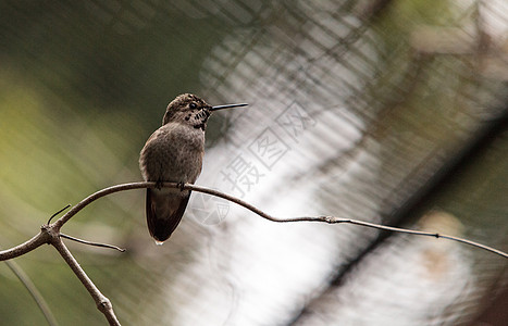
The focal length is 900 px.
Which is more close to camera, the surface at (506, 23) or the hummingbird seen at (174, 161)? the surface at (506, 23)
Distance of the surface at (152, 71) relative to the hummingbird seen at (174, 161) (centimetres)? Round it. 9 cm
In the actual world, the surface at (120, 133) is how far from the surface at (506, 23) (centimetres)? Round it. 20 cm
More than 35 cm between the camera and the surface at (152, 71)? yes
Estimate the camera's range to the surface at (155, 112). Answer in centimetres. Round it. 47 cm
